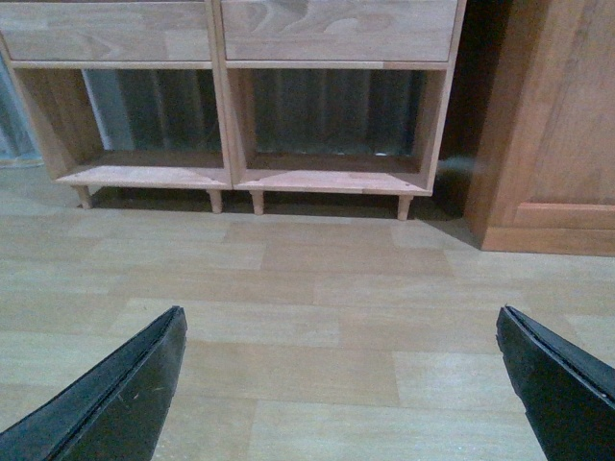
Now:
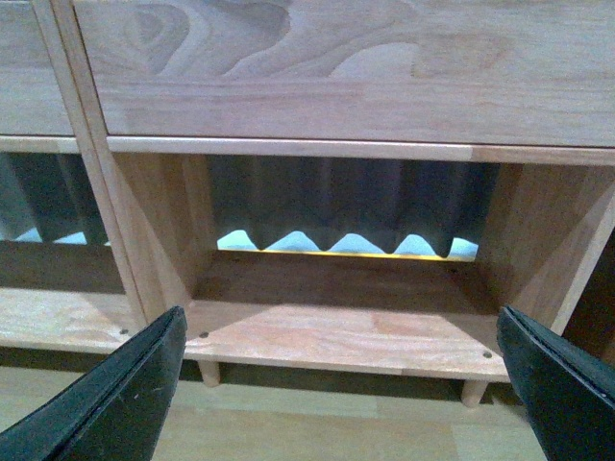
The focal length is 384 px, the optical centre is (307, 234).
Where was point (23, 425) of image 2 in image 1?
on the gripper
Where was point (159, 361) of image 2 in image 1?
on the gripper
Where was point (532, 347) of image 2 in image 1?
on the gripper
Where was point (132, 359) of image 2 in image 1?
on the gripper
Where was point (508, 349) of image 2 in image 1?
on the gripper
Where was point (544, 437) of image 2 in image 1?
on the gripper
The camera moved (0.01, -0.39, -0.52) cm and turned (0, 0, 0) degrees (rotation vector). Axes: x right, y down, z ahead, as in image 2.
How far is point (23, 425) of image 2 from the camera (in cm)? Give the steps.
In image 1: it moves with the camera, so can't triangulate
Depth ≈ 6.2 cm
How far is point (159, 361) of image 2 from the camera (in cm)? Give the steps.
In image 1: it moves with the camera, so can't triangulate
Depth ≈ 8.5 cm
